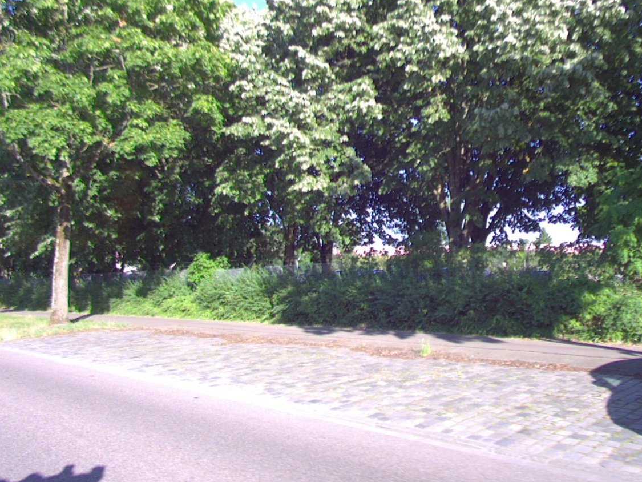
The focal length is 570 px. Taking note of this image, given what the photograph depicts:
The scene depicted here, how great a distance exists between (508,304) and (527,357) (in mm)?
2696

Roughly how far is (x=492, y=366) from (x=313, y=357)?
12.5 feet

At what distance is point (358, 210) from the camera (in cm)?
3437

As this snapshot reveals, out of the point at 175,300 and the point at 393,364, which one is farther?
the point at 175,300

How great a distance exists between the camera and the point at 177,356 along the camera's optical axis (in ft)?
43.3

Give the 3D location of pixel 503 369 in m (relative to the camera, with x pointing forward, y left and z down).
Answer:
(9.42, -3.12, 2.14)

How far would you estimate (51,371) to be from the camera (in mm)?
11659

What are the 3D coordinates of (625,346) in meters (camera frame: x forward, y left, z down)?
(10.79, -6.09, 2.04)

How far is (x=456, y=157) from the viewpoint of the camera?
18.2 m

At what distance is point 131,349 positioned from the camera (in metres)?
15.0

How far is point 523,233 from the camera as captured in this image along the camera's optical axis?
24.1m

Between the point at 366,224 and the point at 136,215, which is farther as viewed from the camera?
the point at 366,224

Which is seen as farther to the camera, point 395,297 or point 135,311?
point 135,311

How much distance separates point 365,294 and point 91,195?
46.3ft

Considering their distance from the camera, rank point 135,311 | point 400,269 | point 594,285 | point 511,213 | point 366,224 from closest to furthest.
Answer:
point 594,285 → point 400,269 → point 511,213 → point 135,311 → point 366,224

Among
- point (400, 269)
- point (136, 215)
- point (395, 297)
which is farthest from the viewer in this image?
point (136, 215)

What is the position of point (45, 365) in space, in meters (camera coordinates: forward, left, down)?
(12.71, 5.88, 2.61)

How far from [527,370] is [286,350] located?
6058 mm

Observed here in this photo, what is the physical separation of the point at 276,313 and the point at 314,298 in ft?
4.99

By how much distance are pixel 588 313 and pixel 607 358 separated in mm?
2199

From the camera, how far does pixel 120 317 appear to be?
26.1 metres

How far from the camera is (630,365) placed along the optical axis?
8824 mm

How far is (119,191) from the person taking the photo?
25.5 m
